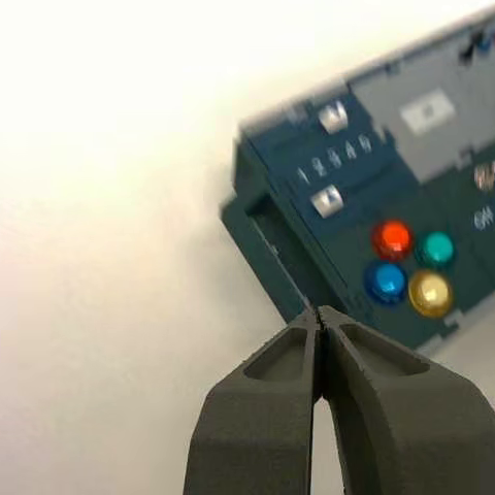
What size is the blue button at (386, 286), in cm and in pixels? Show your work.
Real size ≈ 2.8 cm
Endpoints: (386, 263), (386, 303)
Size in the image = 303 - 263 = 40 px
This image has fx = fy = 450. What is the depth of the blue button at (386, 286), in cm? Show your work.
Depth = focal length · real size / size in the image = 450 · 2.8 / 40 = 31.5 cm
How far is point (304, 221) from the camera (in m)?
0.329
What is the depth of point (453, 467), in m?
0.069
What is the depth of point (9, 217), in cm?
38.6
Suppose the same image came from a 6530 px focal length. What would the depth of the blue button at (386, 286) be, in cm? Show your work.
Depth = focal length · real size / size in the image = 6530 · 2.8 / 40 = 457.1 cm
